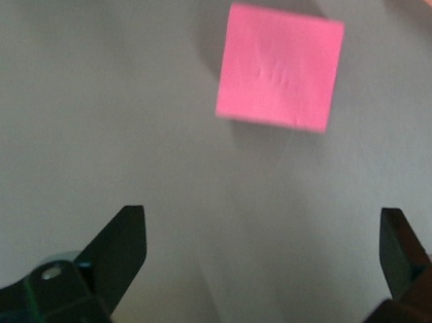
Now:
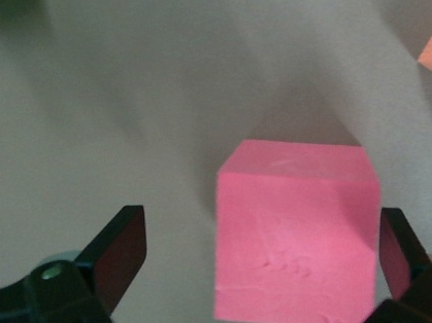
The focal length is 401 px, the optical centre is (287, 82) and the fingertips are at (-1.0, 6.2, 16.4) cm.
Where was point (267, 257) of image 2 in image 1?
[259, 70]
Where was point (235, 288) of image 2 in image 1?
[233, 90]
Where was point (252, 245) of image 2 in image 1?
[248, 60]
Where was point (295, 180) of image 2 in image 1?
[285, 17]
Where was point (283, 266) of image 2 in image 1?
[269, 77]
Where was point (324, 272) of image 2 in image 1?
[299, 83]
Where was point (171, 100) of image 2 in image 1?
out of view
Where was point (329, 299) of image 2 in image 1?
[300, 103]
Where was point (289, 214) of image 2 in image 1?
[278, 40]
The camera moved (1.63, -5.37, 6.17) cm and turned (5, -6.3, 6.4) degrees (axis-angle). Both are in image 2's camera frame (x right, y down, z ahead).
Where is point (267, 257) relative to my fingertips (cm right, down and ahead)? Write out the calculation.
Same point in image 1: (259, 70)
Lens distortion: small
With the camera's turn undone = (259, 70) rotated by (-5, 6.3, -6.4) degrees = (304, 106)
Shift in y = 106 - 257 = -151 px
Pixels from centre = 106 - 82 = 24 px
Depth = (focal length × move down - pixels from centre × move ahead) / shift = (401 × (-5.37) - 24 × 6.17) / (-151) = (-2153.37 - 148.08) / (-151) = -2301.45 / (-151) = 15.2 cm
Right of the camera = (x - centre x) × depth / focal length = (267 - 287) × 15.2 / 401 = -0.8 cm
Down from the camera = (y - centre y) × depth / focal length = (257 - 82) × 15.2 / 401 = 6.6 cm
From the fingertips = (right, down, depth) - fingertips = (-0.8, 6.6, 15.2) - (-1.0, 6.2, 16.4) = (0.2, 0.4, -1.2) cm
Is that point where the fingertips would close? yes
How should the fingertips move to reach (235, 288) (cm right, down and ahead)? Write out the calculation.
Same point in image 1: (233, 90)
Lens distortion: small
With the camera's turn undone = (233, 90) rotated by (-5, 6.3, -6.4) degrees = (280, 128)
Shift in y = 128 - 288 = -160 px
Pixels from centre = 128 - 82 = 46 px
Depth = (focal length × move down - pixels from centre × move ahead) / shift = (401 × (-5.37) - 46 × 6.17) / (-160) = (-2153.37 - 283.82) / (-160) = -2437.19 / (-160) = 15.2 cm
Right of the camera = (x - centre x) × depth / focal length = (235 - 287) × 15.2 / 401 = -2.0 cm
Down from the camera = (y - centre y) × depth / focal length = (288 - 82) × 15.2 / 401 = 7.8 cm
From the fingertips = (right, down, depth) - fingertips = (-2.0, 7.8, 15.2) - (-1.0, 6.2, 16.4) = (-1.0, 1.6, -1.2) cm
Is that point where the fingertips would close? maybe
